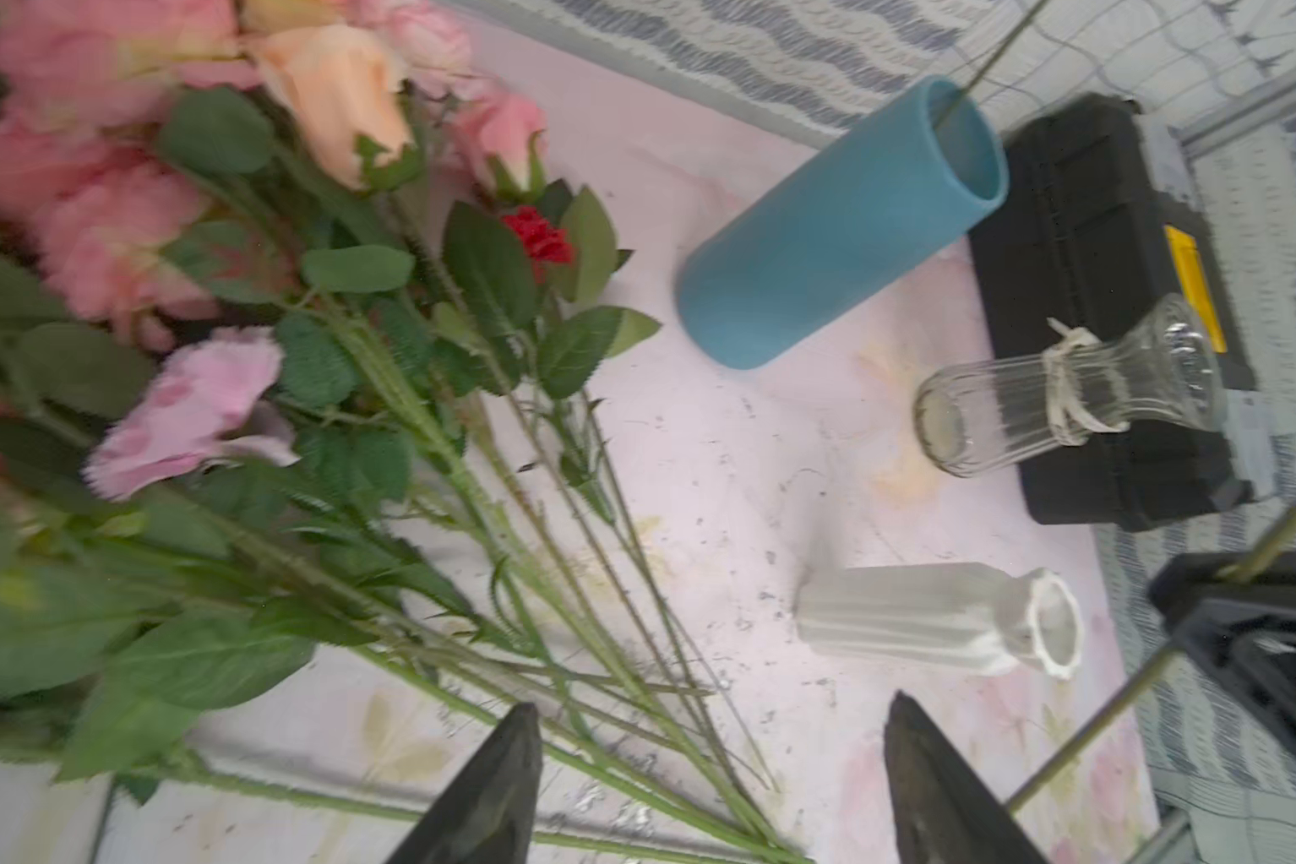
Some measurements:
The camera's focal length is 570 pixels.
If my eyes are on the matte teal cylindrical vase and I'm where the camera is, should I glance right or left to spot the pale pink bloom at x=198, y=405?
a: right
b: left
b
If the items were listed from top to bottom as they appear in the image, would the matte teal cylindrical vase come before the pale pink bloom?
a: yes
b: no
a
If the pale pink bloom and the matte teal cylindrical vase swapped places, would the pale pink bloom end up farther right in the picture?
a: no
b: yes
b
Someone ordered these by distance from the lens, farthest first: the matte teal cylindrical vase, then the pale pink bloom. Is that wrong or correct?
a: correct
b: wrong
a
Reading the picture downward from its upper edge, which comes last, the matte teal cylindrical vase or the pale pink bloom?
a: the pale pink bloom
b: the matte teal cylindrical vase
a
